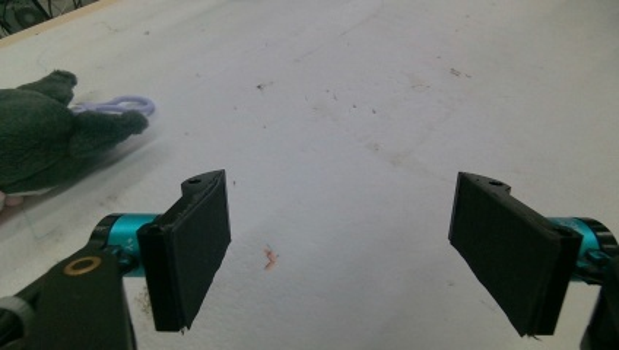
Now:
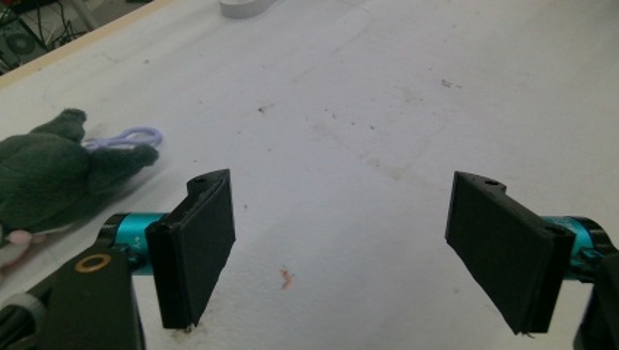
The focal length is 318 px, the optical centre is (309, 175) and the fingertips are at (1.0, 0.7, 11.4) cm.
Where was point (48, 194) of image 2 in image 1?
[24, 152]
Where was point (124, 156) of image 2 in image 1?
[111, 121]
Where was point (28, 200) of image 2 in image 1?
[2, 156]
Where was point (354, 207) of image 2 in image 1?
[348, 191]
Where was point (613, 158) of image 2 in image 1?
out of view
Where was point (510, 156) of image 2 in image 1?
[517, 149]
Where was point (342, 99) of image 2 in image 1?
[345, 82]
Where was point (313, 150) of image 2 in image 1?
[310, 131]
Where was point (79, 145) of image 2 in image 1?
[65, 106]
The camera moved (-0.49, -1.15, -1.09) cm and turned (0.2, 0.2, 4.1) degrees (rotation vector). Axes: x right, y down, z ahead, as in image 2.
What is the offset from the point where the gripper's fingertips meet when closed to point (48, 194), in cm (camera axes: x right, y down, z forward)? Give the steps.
Same point in image 1: (24, 152)
Lens distortion: small
Without the rotation = (24, 152) rotated by (-0.2, -0.2, -4.1) degrees = (21, 174)
Shift in x = 21 - 48 = -27 px
Pixels from centre = 21 - 309 = -288 px
Depth = (focal length · move right - pixels from centre · move ahead) / shift = (318 · (-0.49) - (-288) · (-1.09)) / (-27) = (-155.82 - 313.92) / (-27) = -469.74 / (-27) = 17.4 cm
Right of the camera ≈ -14.5 cm
Down from the camera ≈ 1.1 cm
Offset = (right, down, depth) - fingertips = (-14.5, 1.1, 17.4) - (1.0, 0.7, 11.4) = (-15.5, 0.4, 6.0) cm
Between the fingers? no
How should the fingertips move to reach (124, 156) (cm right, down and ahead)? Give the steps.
Same point in image 1: (111, 121)
Lens distortion: small
Without the rotation = (111, 121) rotated by (-0.2, -0.2, -4.1) degrees = (106, 136)
Shift in y = 136 - 156 = -20 px
Pixels from centre = 136 - 175 = -39 px
Depth = (focal length · move down - pixels from centre · move ahead) / shift = (318 · (-1.15) - (-39) · (-1.09)) / (-20) = (-365.7 - 42.51) / (-20) = -408.21 / (-20) = 20.4 cm
Right of the camera = (x - centre x) · depth / focal length = (124 - 309) · 20.4 / 318 = -11.9 cm
Down from the camera = (y - centre y) · depth / focal length = (156 - 175) · 20.4 / 318 = -1.2 cm
Offset = (right, down, depth) - fingertips = (-11.9, -1.2, 20.4) - (1.0, 0.7, 11.4) = (-12.9, -1.9, 9.0) cm
Between the fingers? no
